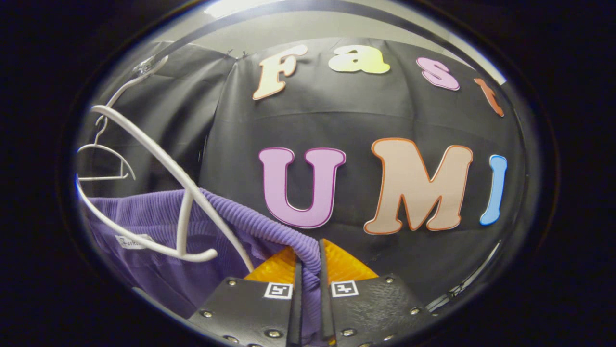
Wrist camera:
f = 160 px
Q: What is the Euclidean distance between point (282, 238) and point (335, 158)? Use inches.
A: around 12.6 inches
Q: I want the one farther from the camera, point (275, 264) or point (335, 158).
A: point (335, 158)
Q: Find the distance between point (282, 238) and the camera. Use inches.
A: around 4.3 inches
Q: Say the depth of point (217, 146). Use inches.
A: around 21.9 inches
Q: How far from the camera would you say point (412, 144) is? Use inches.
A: around 12.4 inches
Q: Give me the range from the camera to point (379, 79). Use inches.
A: around 15.0 inches
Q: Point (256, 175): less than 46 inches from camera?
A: yes
